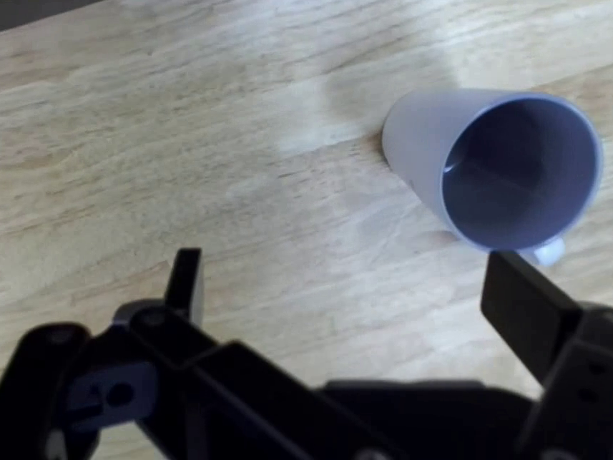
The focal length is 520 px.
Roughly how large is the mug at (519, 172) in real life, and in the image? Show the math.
Actual size ≈ 13.4 cm
Edge pixels: (382, 137), (595, 192)
Apparent size = √((595 - 382)² + (192 - 137)²) = 220 px
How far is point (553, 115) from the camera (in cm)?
27.4
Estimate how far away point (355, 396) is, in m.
0.10
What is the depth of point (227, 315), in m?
0.42
